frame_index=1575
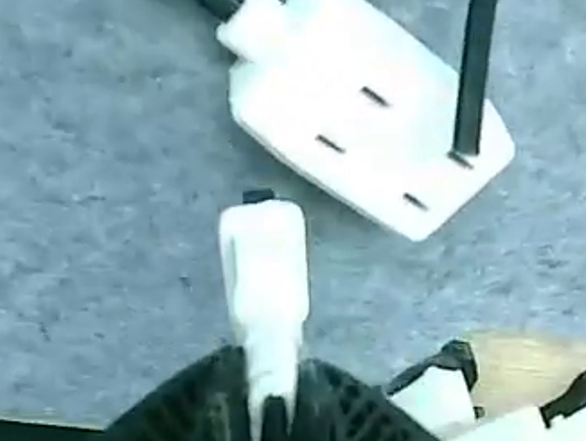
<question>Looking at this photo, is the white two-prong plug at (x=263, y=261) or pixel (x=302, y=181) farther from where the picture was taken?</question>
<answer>pixel (x=302, y=181)</answer>
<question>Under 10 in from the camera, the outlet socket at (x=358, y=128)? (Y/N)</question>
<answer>Y</answer>
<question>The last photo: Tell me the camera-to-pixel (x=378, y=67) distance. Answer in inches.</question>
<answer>5.6</answer>
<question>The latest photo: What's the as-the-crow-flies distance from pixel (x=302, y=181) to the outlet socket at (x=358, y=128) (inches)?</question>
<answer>1.1</answer>
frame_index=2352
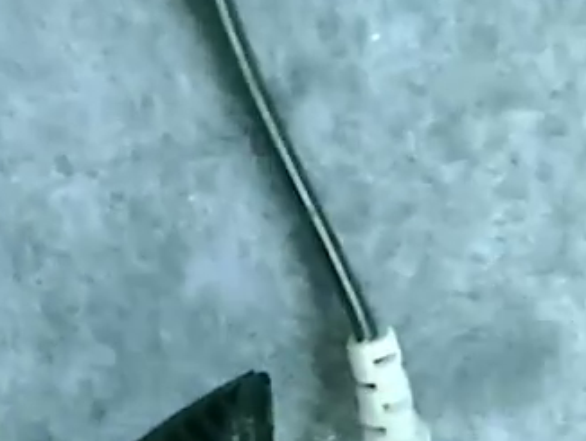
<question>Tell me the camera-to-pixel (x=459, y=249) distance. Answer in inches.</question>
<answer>4.9</answer>
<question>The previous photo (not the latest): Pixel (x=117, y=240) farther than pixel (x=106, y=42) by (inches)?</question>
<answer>1.0</answer>
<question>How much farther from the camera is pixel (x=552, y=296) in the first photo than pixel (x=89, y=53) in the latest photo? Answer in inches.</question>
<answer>3.3</answer>
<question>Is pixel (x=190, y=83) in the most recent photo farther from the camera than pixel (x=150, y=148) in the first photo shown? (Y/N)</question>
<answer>N</answer>
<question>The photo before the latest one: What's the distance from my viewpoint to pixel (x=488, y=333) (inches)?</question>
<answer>8.0</answer>
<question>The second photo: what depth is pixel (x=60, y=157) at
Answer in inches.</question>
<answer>4.7</answer>
